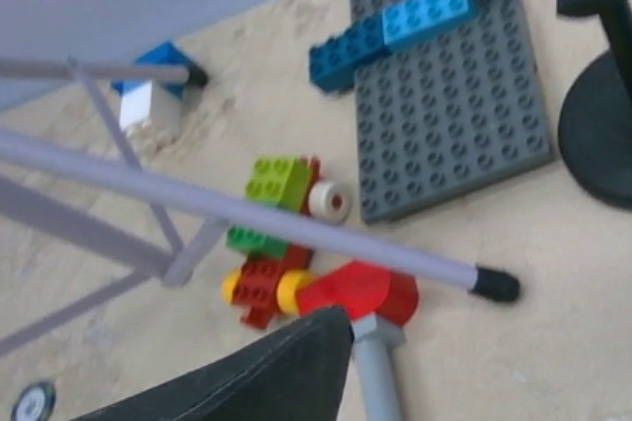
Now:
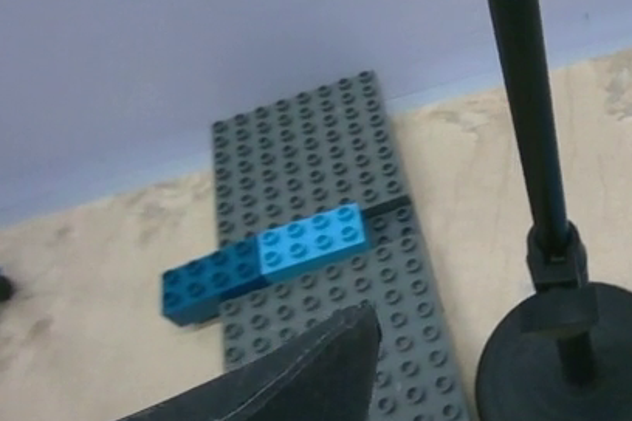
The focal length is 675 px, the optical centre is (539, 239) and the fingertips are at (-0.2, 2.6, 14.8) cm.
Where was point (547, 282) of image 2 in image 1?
out of view
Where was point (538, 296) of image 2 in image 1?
out of view
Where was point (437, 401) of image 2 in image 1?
[522, 135]
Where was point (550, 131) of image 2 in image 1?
out of view
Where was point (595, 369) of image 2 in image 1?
out of view
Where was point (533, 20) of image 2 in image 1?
out of view
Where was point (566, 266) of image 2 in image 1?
out of view
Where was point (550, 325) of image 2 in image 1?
[578, 12]
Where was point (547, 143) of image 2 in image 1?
out of view
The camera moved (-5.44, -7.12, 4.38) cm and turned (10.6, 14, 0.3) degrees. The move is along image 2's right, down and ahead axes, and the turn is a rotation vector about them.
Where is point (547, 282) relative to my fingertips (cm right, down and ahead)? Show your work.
Same point in image 1: out of view, so can't triangulate
Depth: about 23.1 cm
Right of the camera = (x - centre x) * depth / focal length = (547 - 539) * 23.1 / 675 = 0.3 cm
Down from the camera = (y - centre y) * depth / focal length = (282 - 239) * 23.1 / 675 = 1.5 cm
From the fingertips = (right, down, depth) - fingertips = (0.3, 1.5, 23.1) - (-0.2, 2.6, 14.8) = (0.5, -1.1, 8.3) cm
Between the fingers? no
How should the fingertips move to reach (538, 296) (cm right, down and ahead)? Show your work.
Same point in image 1: out of view, so can't triangulate
Depth: about 23.3 cm
Right of the camera = (x - centre x) * depth / focal length = (538 - 539) * 23.3 / 675 = 0.0 cm
Down from the camera = (y - centre y) * depth / focal length = (296 - 239) * 23.3 / 675 = 2.0 cm
From the fingertips = (right, down, depth) - fingertips = (0.0, 2.0, 23.3) - (-0.2, 2.6, 14.8) = (0.2, -0.6, 8.5) cm
Between the fingers? no
